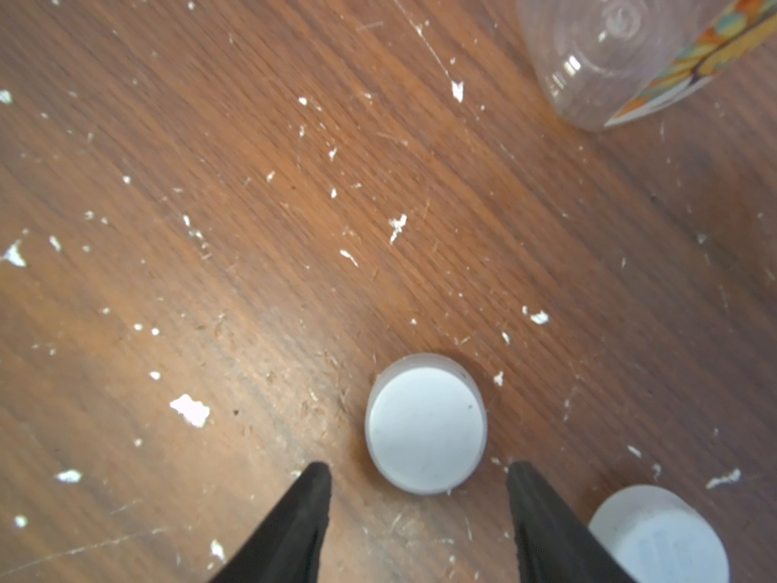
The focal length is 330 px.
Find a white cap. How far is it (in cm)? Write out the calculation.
Position in the image: (426, 428)
Endpoints: (364, 423), (487, 423)
Size in pixels = 487 - 364 = 123 px
Physical size ≈ 4.0 cm
Distance = focal length · physical size / size in pixels = 330 · 4.0 / 123 = 10.7 cm
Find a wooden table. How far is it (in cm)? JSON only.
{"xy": [175, 201], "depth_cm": 11.9}
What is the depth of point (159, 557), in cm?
11.5
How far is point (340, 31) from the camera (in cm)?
12.2
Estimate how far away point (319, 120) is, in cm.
12.0
